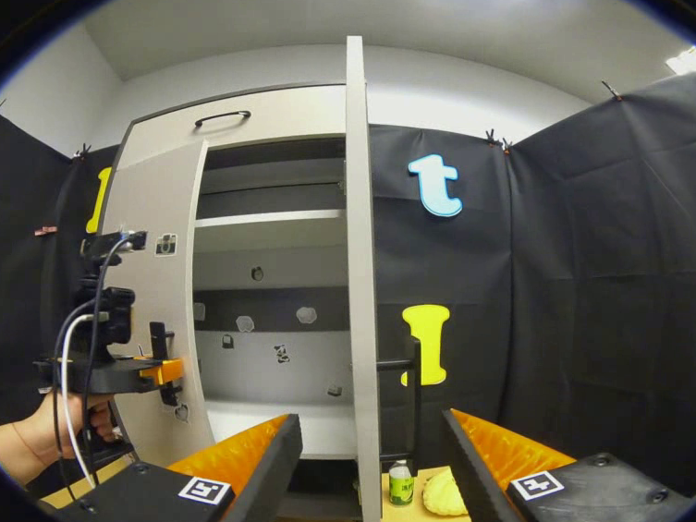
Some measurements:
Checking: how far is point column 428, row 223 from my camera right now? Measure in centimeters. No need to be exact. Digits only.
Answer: 76
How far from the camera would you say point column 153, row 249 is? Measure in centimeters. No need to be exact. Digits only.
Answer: 30
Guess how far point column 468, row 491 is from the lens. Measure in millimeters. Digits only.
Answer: 61
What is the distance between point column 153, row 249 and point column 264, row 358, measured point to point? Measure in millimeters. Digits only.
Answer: 412
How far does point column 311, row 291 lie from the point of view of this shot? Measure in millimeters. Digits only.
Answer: 630
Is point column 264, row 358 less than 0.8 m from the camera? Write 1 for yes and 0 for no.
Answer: 1
